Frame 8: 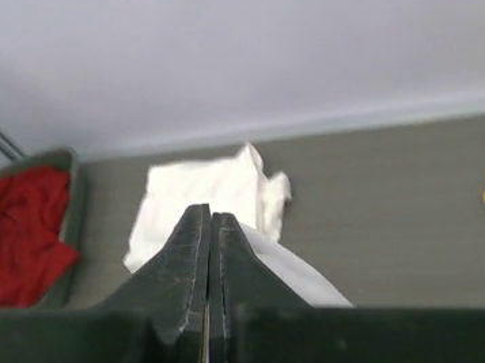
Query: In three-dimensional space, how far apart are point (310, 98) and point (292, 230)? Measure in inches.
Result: 8.5 inches
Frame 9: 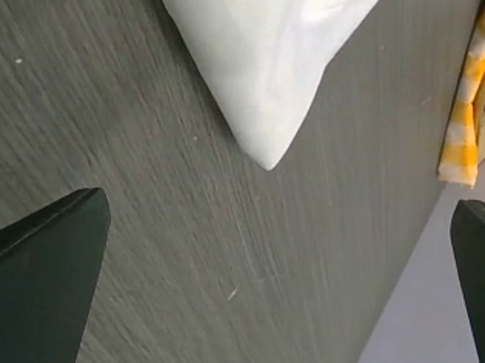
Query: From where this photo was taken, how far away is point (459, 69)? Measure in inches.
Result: 24.4 inches
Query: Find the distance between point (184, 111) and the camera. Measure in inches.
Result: 9.1 inches
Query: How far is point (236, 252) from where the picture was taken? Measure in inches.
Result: 12.2 inches
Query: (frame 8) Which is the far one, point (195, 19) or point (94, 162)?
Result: Point (94, 162)
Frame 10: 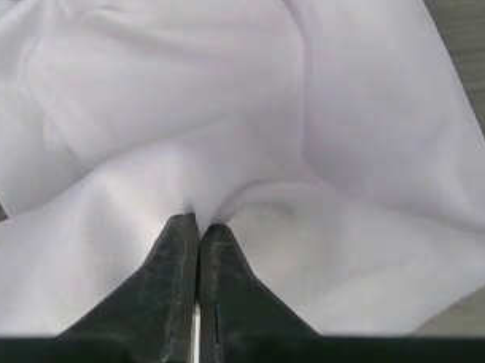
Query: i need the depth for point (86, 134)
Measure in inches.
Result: 10.2 inches
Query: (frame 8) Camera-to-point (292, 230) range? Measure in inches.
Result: 30.0 inches
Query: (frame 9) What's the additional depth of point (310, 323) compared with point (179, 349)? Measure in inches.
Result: 6.4 inches
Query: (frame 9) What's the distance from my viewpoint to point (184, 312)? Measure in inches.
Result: 11.2 inches
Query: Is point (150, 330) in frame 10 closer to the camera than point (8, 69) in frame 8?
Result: Yep
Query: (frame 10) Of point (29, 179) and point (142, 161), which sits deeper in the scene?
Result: Point (29, 179)
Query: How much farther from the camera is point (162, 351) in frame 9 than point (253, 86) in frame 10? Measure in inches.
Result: 1.4 inches
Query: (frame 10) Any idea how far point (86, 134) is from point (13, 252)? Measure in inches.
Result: 3.6 inches
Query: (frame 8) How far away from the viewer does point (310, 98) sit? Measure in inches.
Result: 33.0 inches
